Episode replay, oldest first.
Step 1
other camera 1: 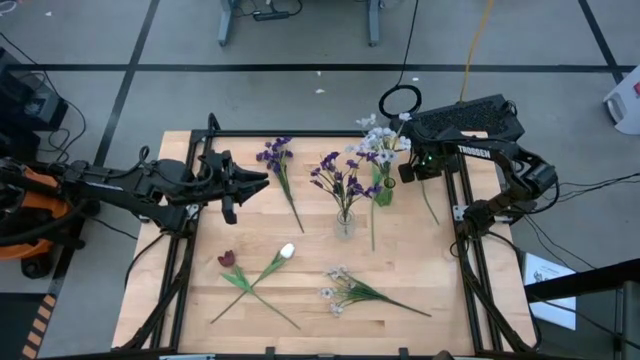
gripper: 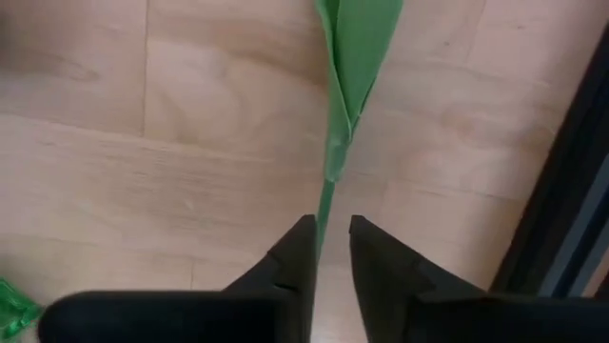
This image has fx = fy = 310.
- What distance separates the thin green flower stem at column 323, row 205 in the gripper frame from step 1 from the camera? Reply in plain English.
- Seen from the camera, the thin green flower stem at column 323, row 205 in the gripper frame from step 1 lies at a depth of 11.7 cm.
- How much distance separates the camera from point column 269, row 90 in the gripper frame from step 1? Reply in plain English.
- Seen from the camera, point column 269, row 90 in the gripper frame from step 1 lies at a depth of 10.4 cm.
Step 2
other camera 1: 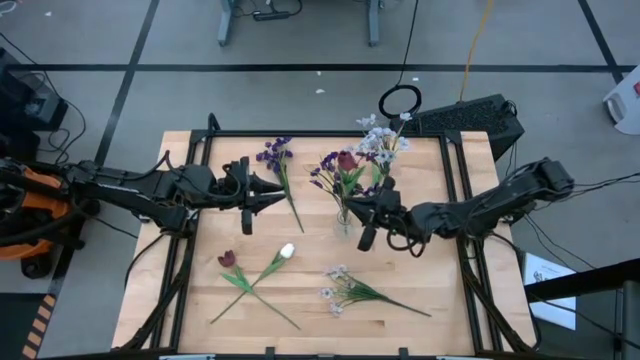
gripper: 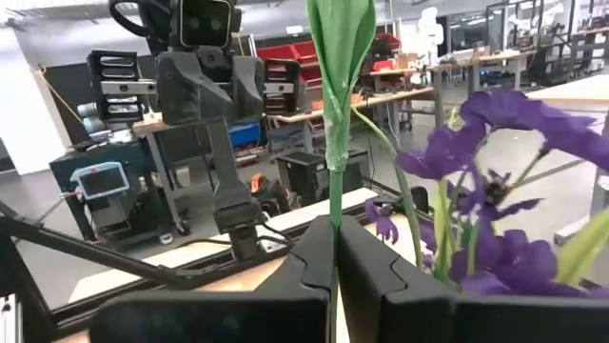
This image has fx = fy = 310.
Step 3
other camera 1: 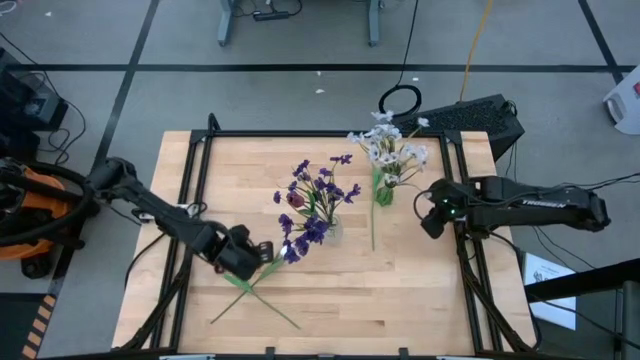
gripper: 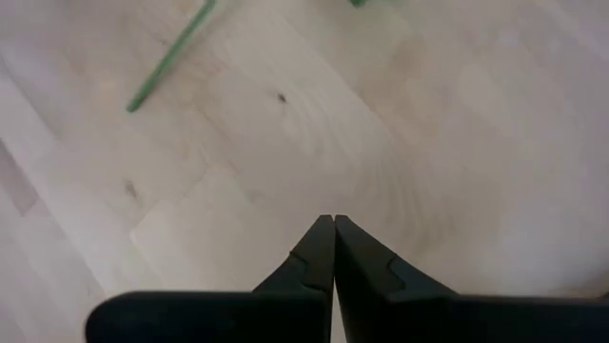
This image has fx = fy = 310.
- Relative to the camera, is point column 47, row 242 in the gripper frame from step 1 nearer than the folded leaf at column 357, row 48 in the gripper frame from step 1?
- no
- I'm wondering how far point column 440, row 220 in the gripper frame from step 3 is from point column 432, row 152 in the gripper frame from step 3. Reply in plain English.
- Point column 432, row 152 in the gripper frame from step 3 and point column 440, row 220 in the gripper frame from step 3 are 3.7 cm apart.
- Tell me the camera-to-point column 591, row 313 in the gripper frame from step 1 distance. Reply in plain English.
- The z-distance from the camera to point column 591, row 313 in the gripper frame from step 1 is 3.5 cm.
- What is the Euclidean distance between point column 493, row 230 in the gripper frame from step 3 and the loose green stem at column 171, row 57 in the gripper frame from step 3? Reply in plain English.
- The vector from point column 493, row 230 in the gripper frame from step 3 to the loose green stem at column 171, row 57 in the gripper frame from step 3 has a length of 22.4 cm.
